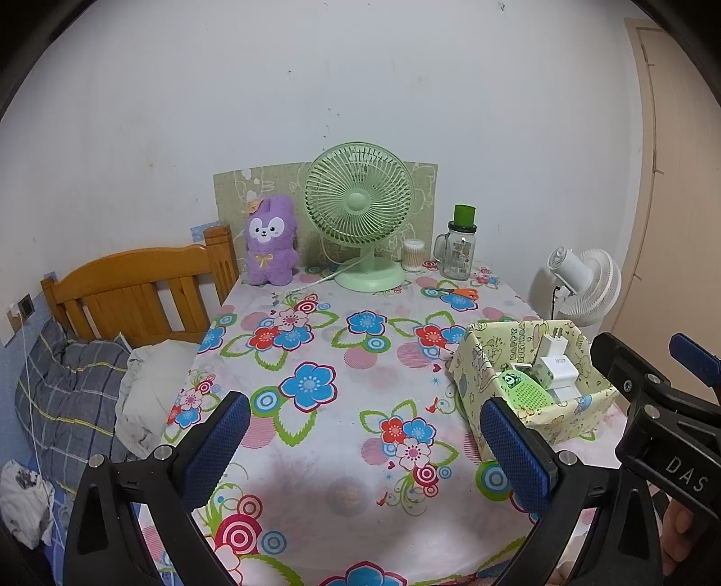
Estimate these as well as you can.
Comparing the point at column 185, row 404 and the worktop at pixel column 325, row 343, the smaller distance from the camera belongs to the point at column 185, row 404.
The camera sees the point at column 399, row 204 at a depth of 48.7 centimeters.
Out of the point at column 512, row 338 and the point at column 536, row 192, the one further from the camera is the point at column 536, row 192.
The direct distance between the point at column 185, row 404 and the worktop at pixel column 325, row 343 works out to 25.4 centimeters.
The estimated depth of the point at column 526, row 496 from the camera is 6.3 centimeters.
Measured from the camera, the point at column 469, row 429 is 31.4 centimeters away.
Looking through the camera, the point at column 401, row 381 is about 39.1 centimeters away.
